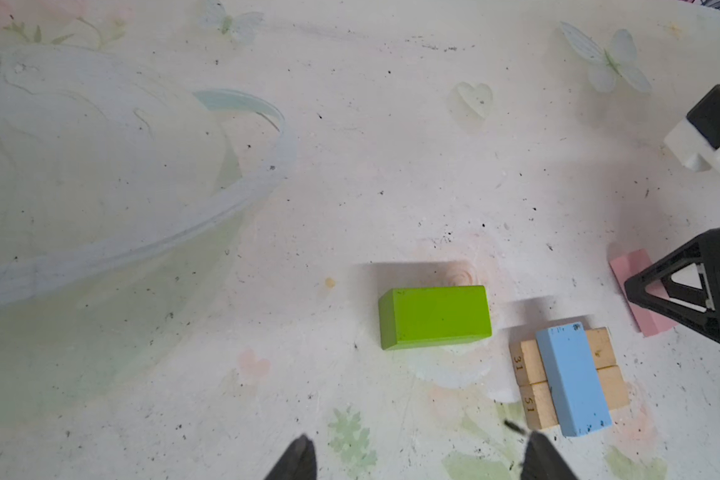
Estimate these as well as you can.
(1) To align with the stationary gripper, must the light blue brick at [568, 359] move right? Reply YES or NO.
Solution: NO.
(2) Is the green brick at [421, 315] positioned on the right or on the left of the light blue brick at [568, 359], as seen in the image?
Solution: Left.
